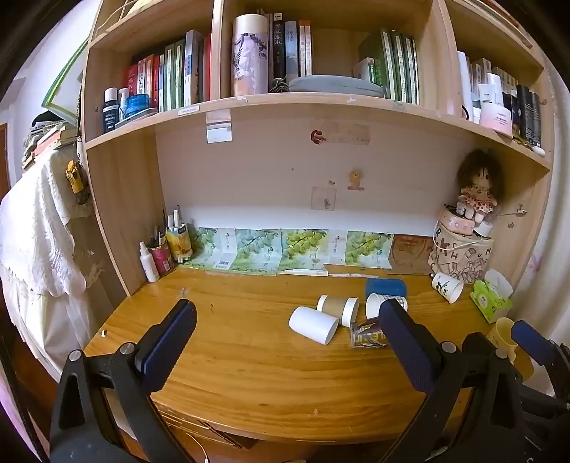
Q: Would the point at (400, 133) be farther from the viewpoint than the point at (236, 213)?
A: no
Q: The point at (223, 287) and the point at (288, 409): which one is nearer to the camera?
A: point at (288, 409)
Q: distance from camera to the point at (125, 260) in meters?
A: 0.517
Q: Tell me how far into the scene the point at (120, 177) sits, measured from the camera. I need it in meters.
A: 0.475
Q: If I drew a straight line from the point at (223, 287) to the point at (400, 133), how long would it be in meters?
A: 0.676
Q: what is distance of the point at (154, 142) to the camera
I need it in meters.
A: 0.595
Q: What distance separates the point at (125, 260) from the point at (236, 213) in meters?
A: 0.387
